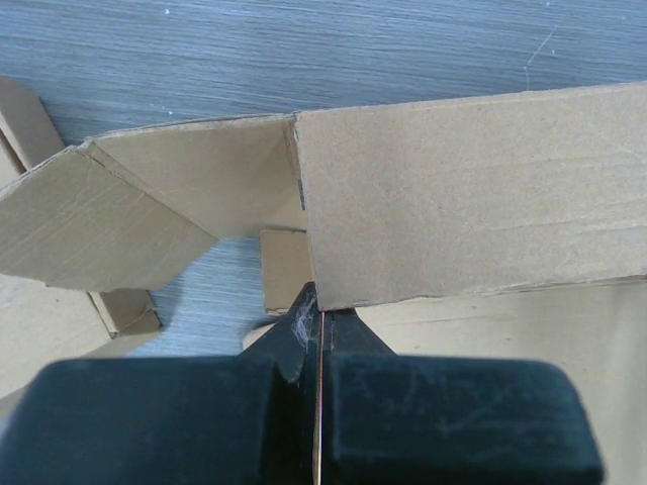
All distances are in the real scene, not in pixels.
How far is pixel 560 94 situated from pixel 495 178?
0.107 feet

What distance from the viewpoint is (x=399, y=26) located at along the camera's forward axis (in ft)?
0.948

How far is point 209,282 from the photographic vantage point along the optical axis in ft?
0.980

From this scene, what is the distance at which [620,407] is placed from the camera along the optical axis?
306mm

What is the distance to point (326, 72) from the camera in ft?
0.952

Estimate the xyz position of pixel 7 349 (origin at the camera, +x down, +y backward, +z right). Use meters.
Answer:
(0.064, -0.238, -0.192)

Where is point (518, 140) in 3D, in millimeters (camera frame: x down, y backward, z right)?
(-29, -112, 55)

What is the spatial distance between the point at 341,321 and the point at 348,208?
3.1 centimetres

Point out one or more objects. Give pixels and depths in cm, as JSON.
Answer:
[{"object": "upright wall", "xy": [475, 192], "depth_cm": 11.0}]

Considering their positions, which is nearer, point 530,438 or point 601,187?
point 530,438

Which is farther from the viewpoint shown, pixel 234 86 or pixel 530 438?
pixel 234 86

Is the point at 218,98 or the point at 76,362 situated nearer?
the point at 76,362

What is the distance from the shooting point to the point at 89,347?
0.239m

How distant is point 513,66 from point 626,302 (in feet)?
0.657

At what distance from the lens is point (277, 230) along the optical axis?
273 millimetres

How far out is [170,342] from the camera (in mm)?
301

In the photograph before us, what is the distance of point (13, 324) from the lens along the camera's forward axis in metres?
0.237

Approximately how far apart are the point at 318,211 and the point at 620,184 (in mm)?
86
